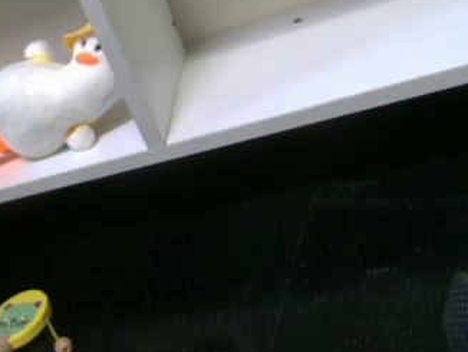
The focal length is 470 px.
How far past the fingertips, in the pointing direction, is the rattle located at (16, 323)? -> 15.6 centimeters
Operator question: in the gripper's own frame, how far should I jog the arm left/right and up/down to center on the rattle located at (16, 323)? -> left 11.3 centimeters, then down 21.2 centimeters
